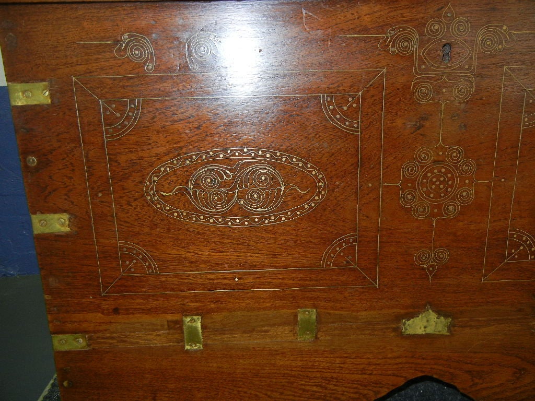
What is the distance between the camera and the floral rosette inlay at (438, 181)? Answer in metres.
The floral rosette inlay at (438, 181) has a depth from the camera of 0.549m.
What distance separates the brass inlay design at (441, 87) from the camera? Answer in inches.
Along the camera's viewing axis, the brass inlay design at (441, 87) is 20.7in out.
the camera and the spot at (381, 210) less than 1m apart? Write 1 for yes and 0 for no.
1
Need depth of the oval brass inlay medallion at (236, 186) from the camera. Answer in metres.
The depth of the oval brass inlay medallion at (236, 186) is 0.539m.
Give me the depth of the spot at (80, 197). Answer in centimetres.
The spot at (80, 197) lies at roughly 53.4cm from the camera.
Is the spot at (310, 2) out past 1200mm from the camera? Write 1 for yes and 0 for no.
0
